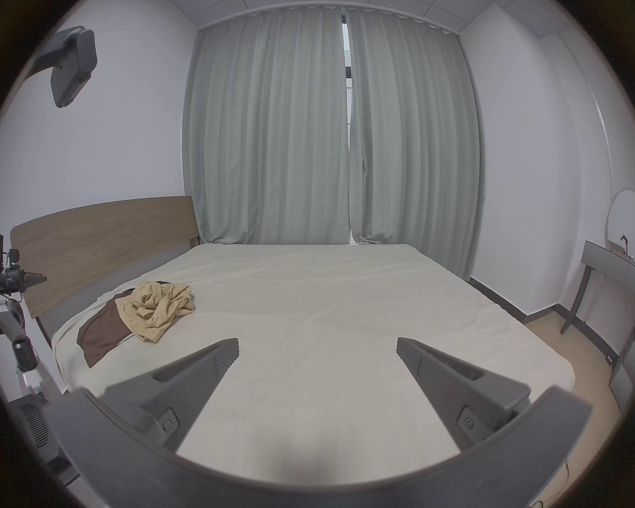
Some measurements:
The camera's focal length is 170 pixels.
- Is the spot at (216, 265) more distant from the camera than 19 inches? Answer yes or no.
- Yes.
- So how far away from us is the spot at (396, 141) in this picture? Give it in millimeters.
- The camera is 1145 millimeters from the spot at (396, 141).
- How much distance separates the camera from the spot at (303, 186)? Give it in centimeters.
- That's 134.8 centimeters.
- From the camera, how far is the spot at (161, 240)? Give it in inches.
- About 40.0 inches.
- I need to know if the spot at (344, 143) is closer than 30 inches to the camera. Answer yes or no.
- No.
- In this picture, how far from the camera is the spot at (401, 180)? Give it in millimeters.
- It's 1262 millimeters away.
